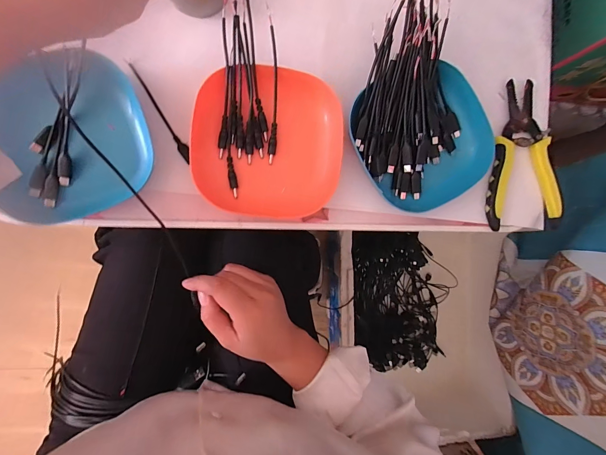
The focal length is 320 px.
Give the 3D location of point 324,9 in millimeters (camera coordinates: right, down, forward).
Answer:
(23, -230, 333)

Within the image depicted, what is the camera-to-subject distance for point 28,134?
27.9 cm

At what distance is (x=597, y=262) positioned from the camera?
532mm

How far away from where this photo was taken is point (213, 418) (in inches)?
10.79

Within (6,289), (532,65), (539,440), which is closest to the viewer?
(532,65)

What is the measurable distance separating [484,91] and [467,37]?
63mm

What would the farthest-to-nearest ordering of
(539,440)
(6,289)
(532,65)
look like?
(6,289) > (539,440) > (532,65)

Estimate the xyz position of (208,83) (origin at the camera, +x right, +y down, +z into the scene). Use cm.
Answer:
(-8.5, -13.0, 28.5)

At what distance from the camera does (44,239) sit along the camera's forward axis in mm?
848

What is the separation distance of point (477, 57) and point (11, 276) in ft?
3.56

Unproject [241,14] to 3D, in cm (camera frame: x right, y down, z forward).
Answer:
(-5.4, -18.5, 27.5)

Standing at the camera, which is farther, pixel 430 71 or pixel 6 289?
pixel 6 289

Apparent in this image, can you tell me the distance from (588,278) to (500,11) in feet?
1.52

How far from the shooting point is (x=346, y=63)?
335mm

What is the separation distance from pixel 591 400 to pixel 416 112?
1.941ft

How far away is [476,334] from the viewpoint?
2.686ft

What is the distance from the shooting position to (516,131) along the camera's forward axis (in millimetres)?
358

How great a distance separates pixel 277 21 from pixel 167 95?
0.14 m

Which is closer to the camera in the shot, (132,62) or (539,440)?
(132,62)

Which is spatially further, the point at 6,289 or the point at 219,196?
the point at 6,289

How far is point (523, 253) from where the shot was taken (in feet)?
2.40

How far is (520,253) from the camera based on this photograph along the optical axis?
74.2 cm

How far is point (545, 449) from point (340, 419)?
0.54 metres
